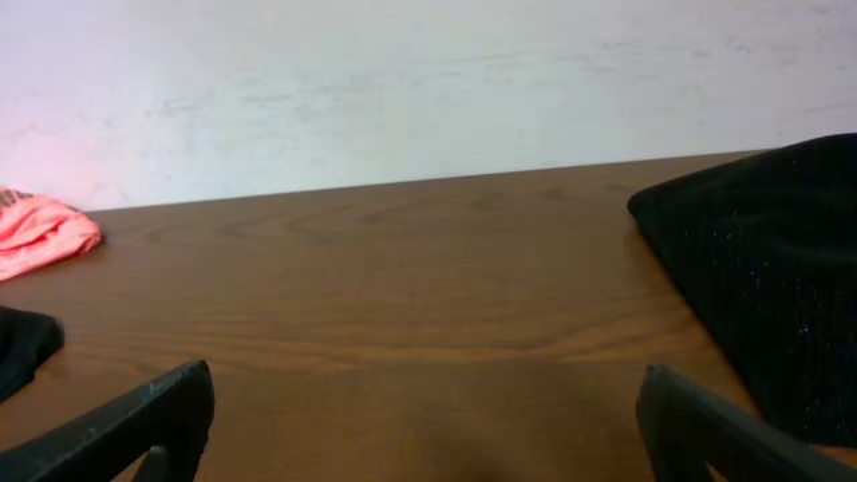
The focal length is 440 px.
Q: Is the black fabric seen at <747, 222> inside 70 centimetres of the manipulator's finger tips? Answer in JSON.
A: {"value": true}
